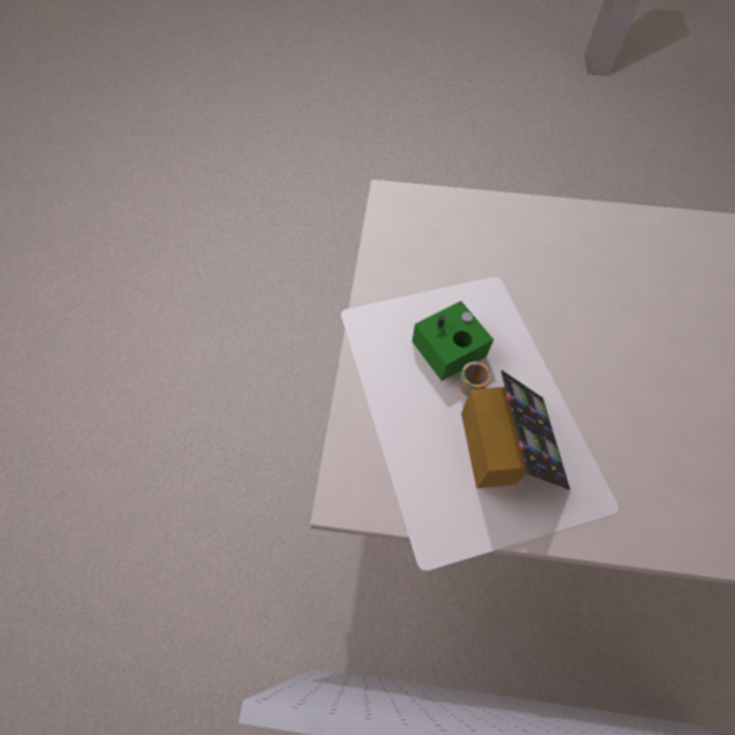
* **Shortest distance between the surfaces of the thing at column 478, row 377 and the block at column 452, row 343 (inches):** 0.5 in
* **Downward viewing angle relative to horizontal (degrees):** 61 deg
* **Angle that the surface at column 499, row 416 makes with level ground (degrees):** 0 deg
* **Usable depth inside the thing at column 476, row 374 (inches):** 1.8 in
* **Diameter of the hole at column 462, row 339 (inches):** 1.4 in
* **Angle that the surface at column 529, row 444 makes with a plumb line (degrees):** 42 deg
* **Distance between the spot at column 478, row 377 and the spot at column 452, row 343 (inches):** 3.3 in
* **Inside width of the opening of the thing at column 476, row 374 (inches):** 1.7 in
